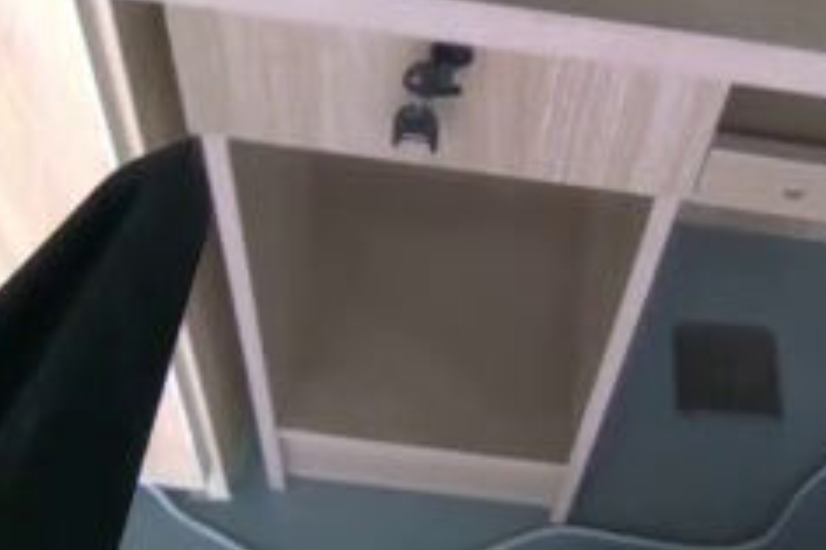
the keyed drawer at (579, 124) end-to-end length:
0.29 m.
